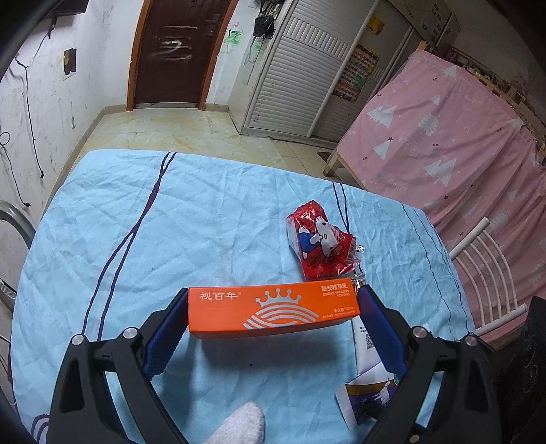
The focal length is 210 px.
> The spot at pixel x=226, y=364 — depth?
around 4.1 inches
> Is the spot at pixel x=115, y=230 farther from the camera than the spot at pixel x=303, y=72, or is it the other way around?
the spot at pixel x=303, y=72
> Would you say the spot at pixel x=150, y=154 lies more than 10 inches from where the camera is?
no
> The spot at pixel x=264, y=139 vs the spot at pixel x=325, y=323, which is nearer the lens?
the spot at pixel x=325, y=323
